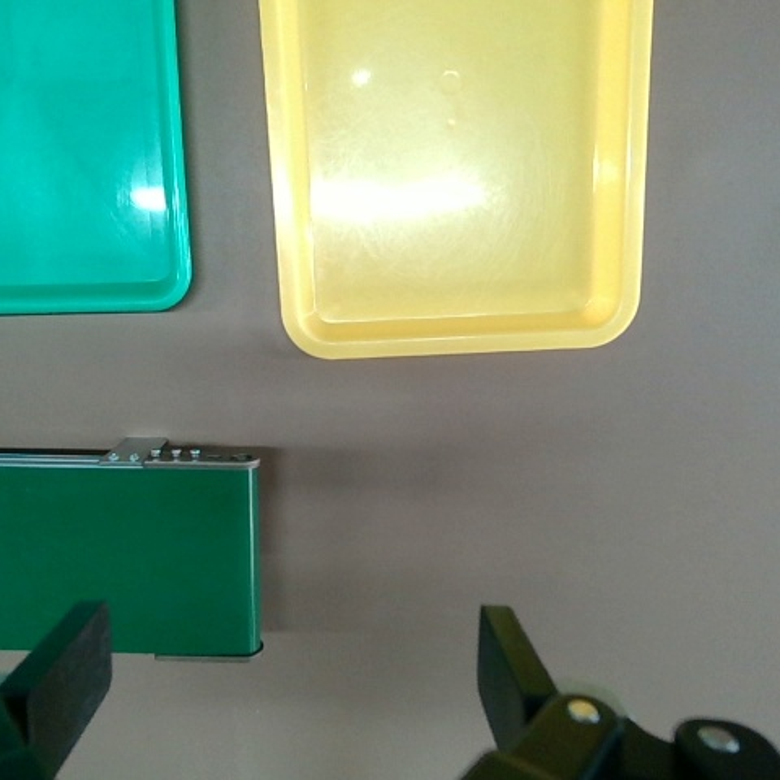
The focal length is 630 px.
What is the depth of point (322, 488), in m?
0.521
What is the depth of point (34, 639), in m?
0.478
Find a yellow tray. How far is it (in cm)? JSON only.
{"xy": [459, 142], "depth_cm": 46.4}
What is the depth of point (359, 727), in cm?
56.7
